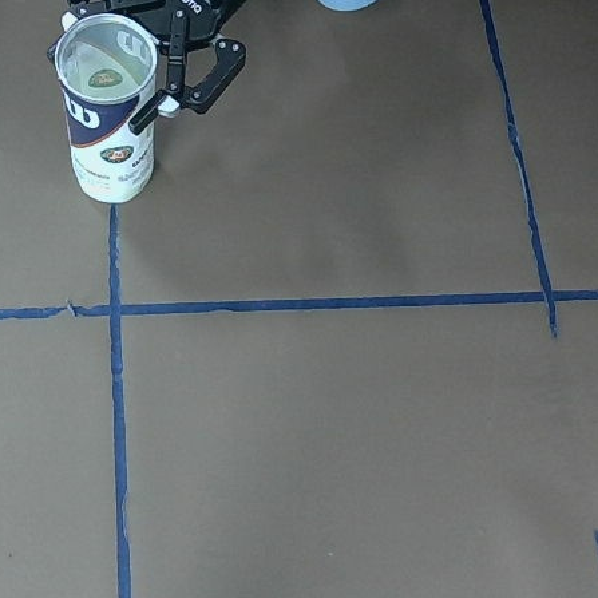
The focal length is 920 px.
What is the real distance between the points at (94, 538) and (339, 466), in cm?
21.4
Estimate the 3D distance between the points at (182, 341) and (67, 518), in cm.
17.7
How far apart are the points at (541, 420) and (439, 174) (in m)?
0.247
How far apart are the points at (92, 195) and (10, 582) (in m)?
0.342
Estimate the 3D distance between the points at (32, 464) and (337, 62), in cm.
49.9
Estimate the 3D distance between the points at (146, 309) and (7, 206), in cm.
16.7
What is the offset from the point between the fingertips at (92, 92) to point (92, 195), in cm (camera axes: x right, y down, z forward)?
-1.5, 7.9, 16.1
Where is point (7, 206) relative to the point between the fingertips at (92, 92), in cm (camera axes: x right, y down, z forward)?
-9.6, 8.9, 16.0
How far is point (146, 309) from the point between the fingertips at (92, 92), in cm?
22.2
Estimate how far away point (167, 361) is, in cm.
81.4
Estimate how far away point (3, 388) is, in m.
0.803
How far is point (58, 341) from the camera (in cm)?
81.5
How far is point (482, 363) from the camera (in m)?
0.825
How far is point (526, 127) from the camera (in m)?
0.930
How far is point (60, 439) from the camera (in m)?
0.784
